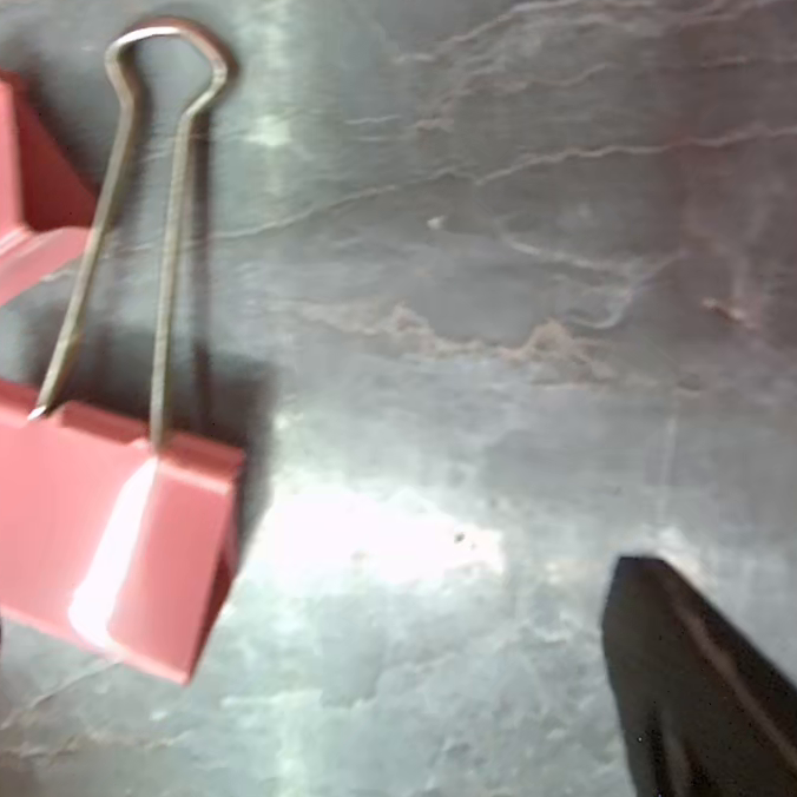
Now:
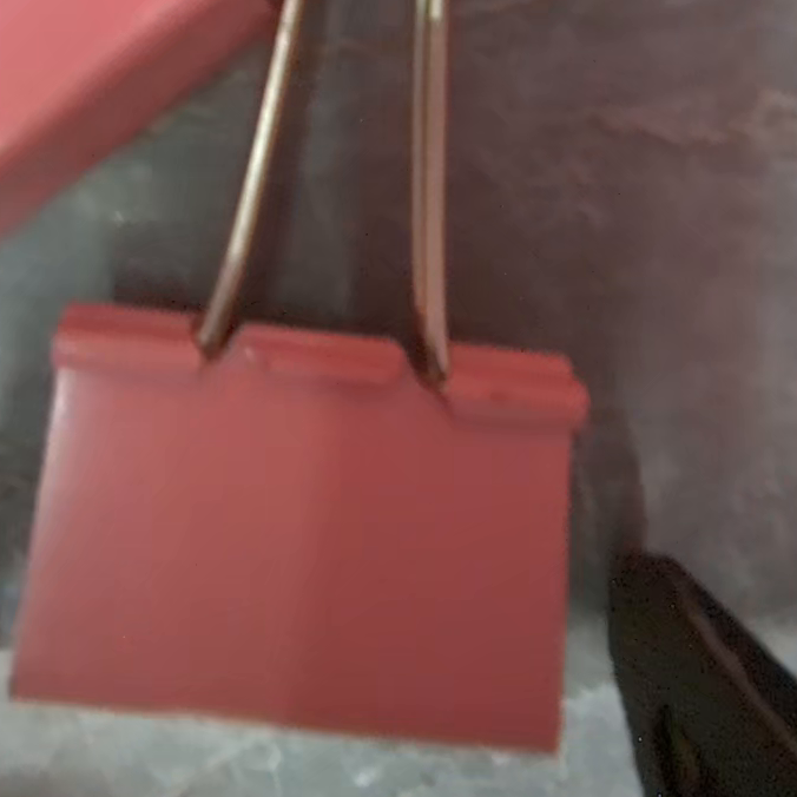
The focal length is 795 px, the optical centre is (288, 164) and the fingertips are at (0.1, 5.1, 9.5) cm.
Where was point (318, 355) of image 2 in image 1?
[97, 426]
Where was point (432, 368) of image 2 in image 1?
[150, 444]
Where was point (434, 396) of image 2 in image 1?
[149, 460]
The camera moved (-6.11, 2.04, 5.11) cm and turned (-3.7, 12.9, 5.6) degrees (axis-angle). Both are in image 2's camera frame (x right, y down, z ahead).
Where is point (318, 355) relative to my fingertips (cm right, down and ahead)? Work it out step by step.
Same point in image 1: (97, 426)
Lens distortion: small
Corrected for the turn = (97, 426) rotated by (3.7, -12.9, -5.6) degrees = (-73, 416)
Disparity in x = -73 - 318 = -391 px
Pixels from centre = -73 - 288 = -361 px
Depth = (focal length * move right - pixels from centre * move ahead) / disparity = (795 * (-6.11) - (-361) * 5.11) / (-391) = (-4857.45 - (-1844.71)) / (-391) = -3012.74 / (-391) = 7.7 cm
Right of the camera ~ 0.3 cm
Down from the camera ~ 1.7 cm
Offset = (right, down, depth) - fingertips = (0.3, 1.7, 7.7) - (0.1, 5.1, 9.5) = (0.2, -3.4, -1.8) cm
If I closed now, would that point be between the fingertips? no
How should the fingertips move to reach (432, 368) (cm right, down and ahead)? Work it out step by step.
Same point in image 1: (150, 444)
Lens distortion: small
Corrected for the turn = (150, 444) rotated by (3.7, -12.9, -5.6) degrees = (-12, 425)
Disparity in x = -12 - 432 = -444 px
Pixels from centre = -12 - 288 = -300 px
Depth = (focal length * move right - pixels from centre * move ahead) / disparity = (795 * (-6.11) - (-300) * 5.11) / (-444) = (-4857.45 - (-1533)) / (-444) = -3324.45 / (-444) = 7.5 cm
Right of the camera = (x - centre x) * depth / focal length = (432 - 288) * 7.5 / 795 = 1.4 cm
Down from the camera = (y - centre y) * depth / focal length = (368 - 164) * 7.5 / 795 = 1.9 cm
Offset = (right, down, depth) - fingertips = (1.4, 1.9, 7.5) - (0.1, 5.1, 9.5) = (1.3, -3.2, -2.0) cm
If I closed now, would that point be between the fingertips? no
